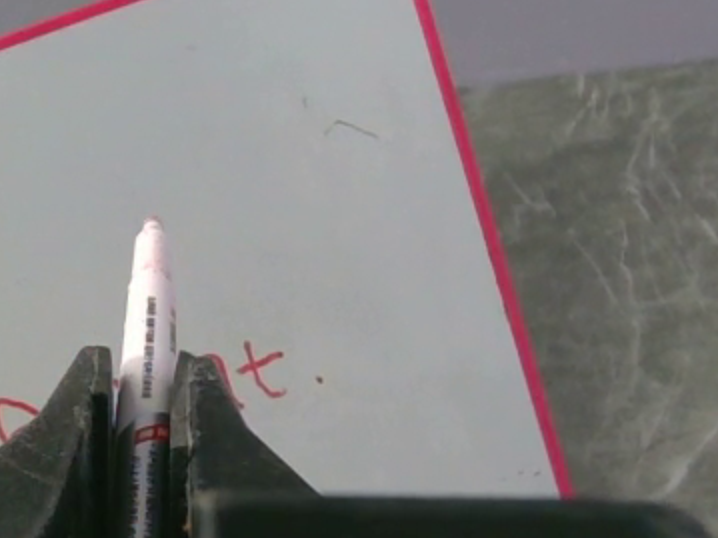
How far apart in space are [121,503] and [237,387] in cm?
28.2

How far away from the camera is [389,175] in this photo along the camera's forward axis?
383 mm

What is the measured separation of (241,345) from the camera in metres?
0.384

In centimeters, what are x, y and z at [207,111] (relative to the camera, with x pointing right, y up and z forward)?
(-6.6, 6.8, 36.7)

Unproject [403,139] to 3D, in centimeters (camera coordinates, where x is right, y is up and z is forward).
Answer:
(1.7, 5.6, 38.2)

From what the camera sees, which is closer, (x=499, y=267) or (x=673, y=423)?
(x=499, y=267)

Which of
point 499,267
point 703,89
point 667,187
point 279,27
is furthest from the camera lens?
point 703,89

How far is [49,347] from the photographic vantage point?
0.372 meters

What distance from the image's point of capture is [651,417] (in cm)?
49.2

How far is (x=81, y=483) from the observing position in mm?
91

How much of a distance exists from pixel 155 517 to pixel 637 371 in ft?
1.460

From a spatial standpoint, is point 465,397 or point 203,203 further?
point 465,397

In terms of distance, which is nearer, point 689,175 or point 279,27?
point 279,27

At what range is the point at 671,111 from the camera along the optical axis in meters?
0.654

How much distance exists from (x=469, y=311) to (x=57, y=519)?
32.8 cm

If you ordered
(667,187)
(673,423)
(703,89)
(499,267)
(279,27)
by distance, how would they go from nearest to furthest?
(279,27)
(499,267)
(673,423)
(667,187)
(703,89)

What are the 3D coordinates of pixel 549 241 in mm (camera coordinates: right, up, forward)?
(117, 18, 586)

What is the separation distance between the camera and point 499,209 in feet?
2.004

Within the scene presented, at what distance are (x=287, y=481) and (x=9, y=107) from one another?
31.4 cm

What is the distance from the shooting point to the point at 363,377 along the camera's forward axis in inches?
15.49

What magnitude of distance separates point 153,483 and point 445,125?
0.970 feet

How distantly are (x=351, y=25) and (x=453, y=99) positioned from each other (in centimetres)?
5.4

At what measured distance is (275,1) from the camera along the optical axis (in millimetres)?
365
